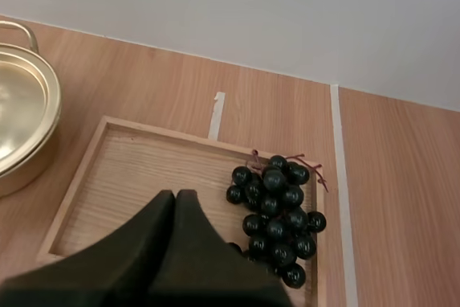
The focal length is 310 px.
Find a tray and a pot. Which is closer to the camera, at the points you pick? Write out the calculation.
Tray: pixel (132, 160), depth ≈ 35.0 cm
Pot: pixel (6, 85), depth ≈ 30.9 cm
Depths: 30.9 < 35.0
Answer: pot
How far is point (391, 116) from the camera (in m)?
0.44
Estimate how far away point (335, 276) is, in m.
0.31
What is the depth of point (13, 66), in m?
0.33
